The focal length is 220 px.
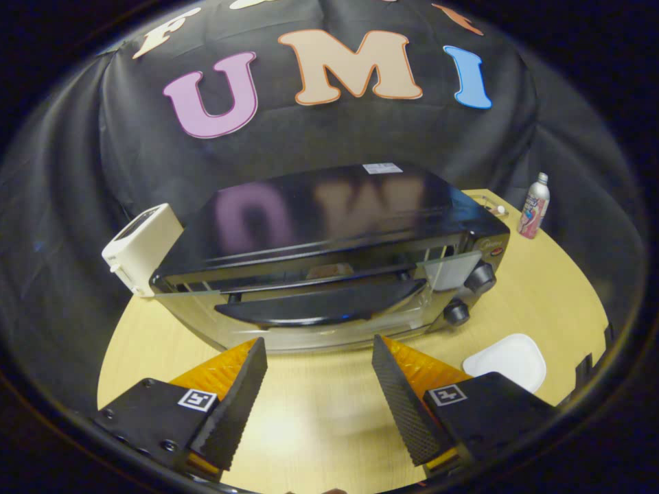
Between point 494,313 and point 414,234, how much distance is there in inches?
10.83

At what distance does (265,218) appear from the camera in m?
0.20

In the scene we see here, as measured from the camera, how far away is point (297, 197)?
9.08 inches

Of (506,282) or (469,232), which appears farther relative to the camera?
(506,282)

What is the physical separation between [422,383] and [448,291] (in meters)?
0.13

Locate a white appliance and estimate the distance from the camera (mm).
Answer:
(141,250), 344 mm

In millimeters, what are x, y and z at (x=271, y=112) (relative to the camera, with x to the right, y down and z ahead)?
(-145, -405, 471)

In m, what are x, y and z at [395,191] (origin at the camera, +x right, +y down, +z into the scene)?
(0.067, -0.065, 0.216)

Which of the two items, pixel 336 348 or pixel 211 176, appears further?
pixel 211 176

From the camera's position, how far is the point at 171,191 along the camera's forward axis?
1.953 feet

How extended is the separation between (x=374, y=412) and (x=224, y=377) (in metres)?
0.21

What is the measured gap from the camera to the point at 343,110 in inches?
18.92

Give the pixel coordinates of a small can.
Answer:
(534, 206)

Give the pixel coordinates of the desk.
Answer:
(535, 295)

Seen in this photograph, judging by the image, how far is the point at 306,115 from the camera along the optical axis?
486 mm

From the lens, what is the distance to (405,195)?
205 mm

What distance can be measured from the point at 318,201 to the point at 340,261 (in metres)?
0.09

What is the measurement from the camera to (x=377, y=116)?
0.49 metres

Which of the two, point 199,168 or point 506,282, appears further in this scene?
point 199,168

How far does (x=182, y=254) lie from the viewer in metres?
0.17
